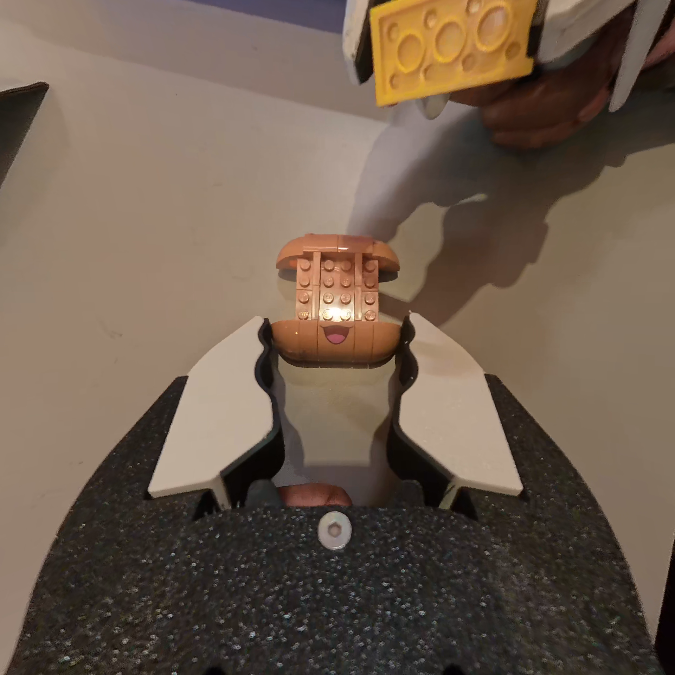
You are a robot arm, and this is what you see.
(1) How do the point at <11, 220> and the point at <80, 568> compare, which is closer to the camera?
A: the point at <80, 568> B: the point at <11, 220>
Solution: A
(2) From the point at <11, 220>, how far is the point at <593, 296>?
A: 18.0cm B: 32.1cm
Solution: B
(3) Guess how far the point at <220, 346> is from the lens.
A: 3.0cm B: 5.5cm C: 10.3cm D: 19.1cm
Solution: C
